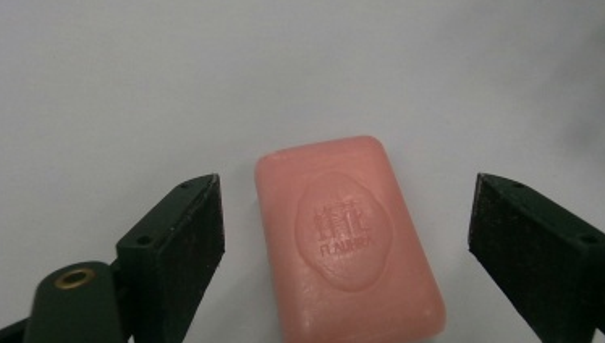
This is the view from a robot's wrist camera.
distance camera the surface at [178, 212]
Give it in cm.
Close to 7.8 centimetres.
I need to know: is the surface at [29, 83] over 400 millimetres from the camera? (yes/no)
no
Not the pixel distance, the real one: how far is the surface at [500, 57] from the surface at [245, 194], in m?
That's roughly 0.162 metres.
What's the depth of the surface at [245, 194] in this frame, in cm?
Around 15.6 centimetres.
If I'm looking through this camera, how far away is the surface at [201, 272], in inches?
Around 3.3 inches.
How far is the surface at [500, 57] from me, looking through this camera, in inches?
Close to 7.7 inches.
